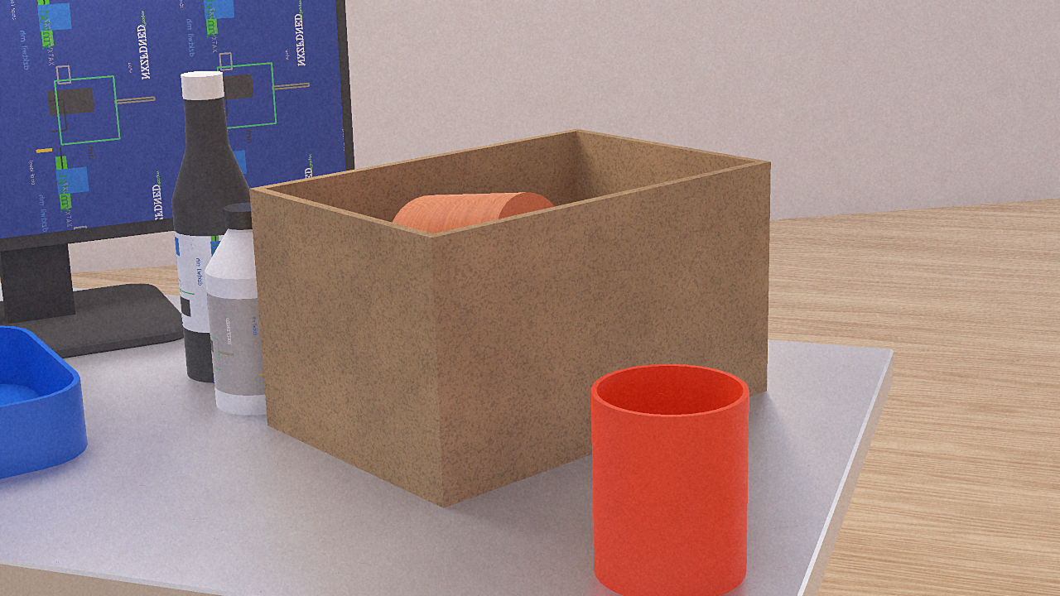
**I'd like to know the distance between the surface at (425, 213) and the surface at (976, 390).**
around 2.09 m

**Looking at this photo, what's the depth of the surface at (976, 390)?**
around 2.94 m

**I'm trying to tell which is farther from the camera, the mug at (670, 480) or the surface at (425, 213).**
the surface at (425, 213)

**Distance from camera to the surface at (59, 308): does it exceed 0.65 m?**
yes

